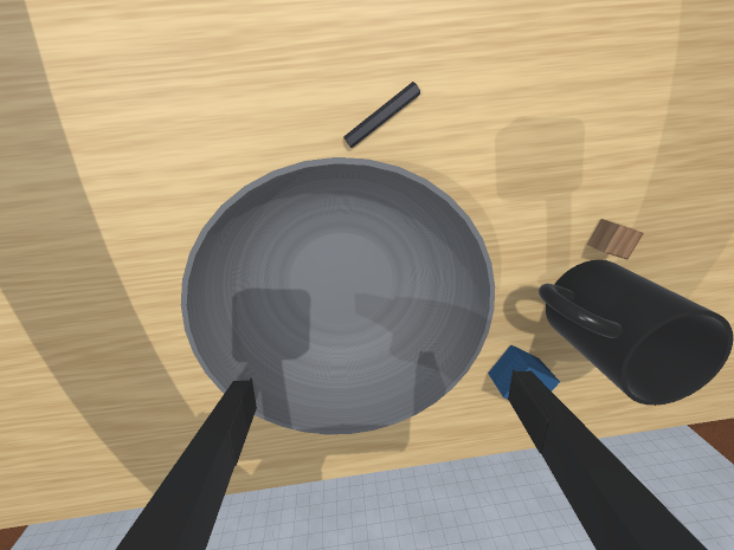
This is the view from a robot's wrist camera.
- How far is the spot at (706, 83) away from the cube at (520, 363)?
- 222 mm
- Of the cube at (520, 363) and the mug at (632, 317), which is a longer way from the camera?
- the cube
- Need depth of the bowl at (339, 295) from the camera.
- 260 mm
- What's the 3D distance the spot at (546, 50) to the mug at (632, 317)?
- 168 mm
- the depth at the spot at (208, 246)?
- 195 mm
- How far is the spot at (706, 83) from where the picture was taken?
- 231 mm
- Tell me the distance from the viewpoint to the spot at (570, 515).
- 575 mm
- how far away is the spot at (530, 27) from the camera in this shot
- 210 mm
